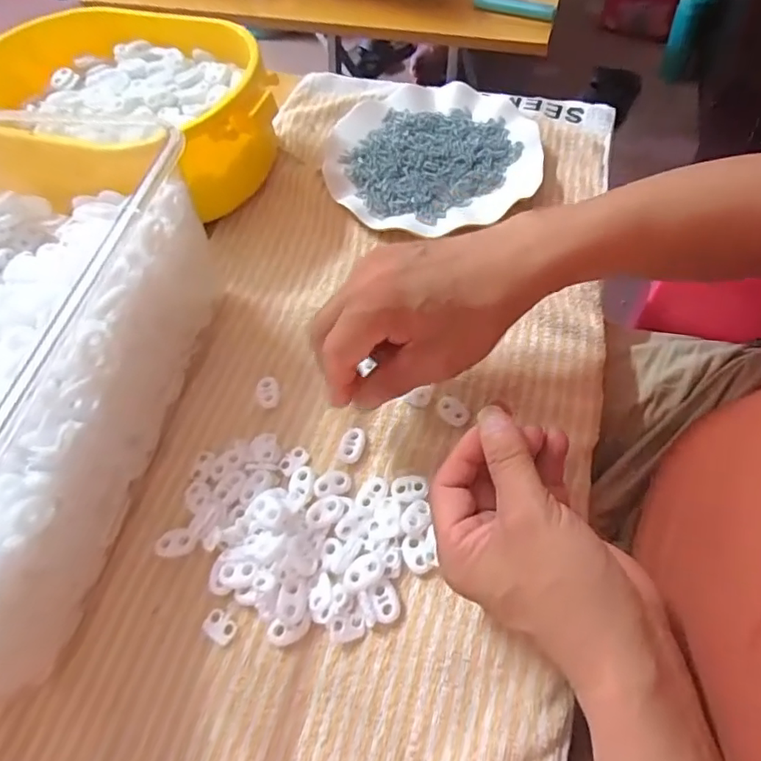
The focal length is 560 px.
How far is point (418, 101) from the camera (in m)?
0.478
